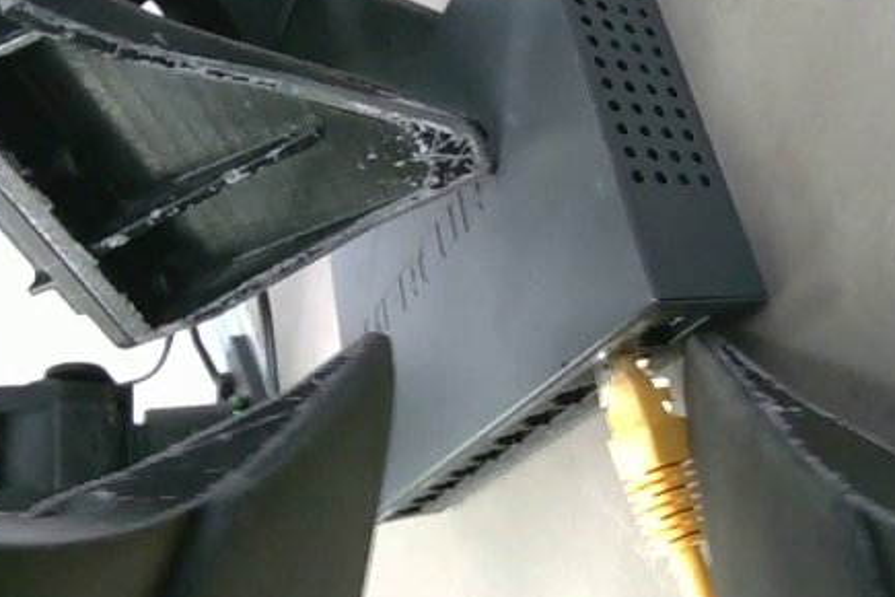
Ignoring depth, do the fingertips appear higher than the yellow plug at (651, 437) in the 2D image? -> yes
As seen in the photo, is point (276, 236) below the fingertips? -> no
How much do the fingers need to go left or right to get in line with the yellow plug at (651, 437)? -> 20 mm right
